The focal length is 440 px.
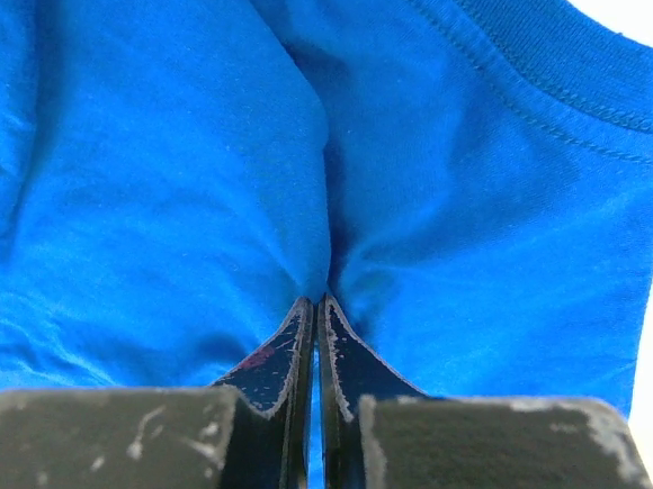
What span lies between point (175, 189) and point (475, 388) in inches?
5.29

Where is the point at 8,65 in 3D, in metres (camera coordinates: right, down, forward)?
(-0.084, -0.047, 0.116)

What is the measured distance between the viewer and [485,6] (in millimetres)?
106

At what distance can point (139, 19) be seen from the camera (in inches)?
4.61

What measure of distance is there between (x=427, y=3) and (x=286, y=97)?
4.3 centimetres

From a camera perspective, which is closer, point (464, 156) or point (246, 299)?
point (464, 156)

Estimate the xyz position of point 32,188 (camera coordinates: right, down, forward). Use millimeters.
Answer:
(-100, -19, 148)

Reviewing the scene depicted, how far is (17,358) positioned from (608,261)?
241 millimetres

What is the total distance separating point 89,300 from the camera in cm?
17.8

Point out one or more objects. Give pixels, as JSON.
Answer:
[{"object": "ribbed band", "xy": [554, 51]}]

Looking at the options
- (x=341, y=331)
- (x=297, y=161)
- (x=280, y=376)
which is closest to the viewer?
(x=280, y=376)

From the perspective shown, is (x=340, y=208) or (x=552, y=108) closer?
(x=552, y=108)

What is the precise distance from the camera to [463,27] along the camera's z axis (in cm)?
10.9

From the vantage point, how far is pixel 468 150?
0.124 m

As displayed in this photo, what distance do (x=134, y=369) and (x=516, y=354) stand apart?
0.158m

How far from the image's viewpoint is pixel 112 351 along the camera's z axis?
0.624 feet

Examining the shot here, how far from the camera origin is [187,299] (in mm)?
171

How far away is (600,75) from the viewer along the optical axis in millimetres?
108
